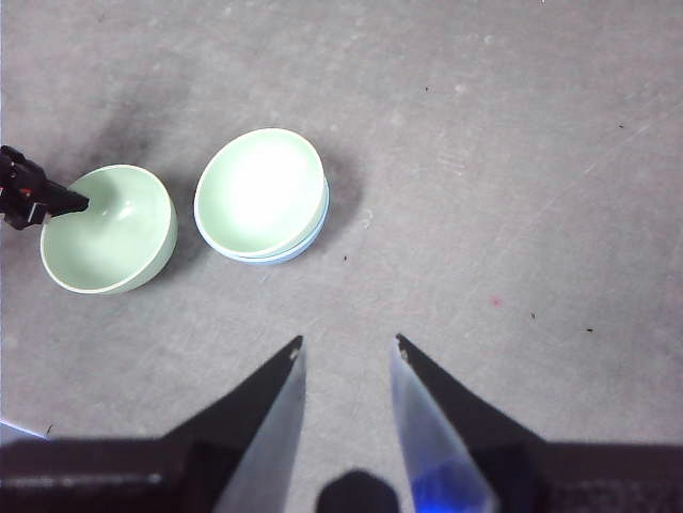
Input: camera distance: the held bowl seen at 108,227 less than the point at 470,350? Return a boolean.
Output: false
Input: Estimate the distance from the camera to the point at 45,322.
Output: 19.7 inches
Input: depth check: the point at 467,394 vs the point at 592,131, which is farther
Output: the point at 592,131
Input: Can you estimate how far the held bowl seen at 108,227 is from the point at 467,394?
Output: 20.9 inches
Input: So how far is the point at 470,350 from the point at 171,122?
Output: 17.2 inches
